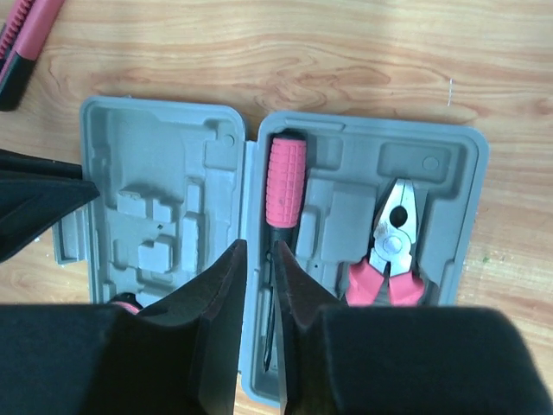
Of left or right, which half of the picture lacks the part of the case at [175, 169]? right
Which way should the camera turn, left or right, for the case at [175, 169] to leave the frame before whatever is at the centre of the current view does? right
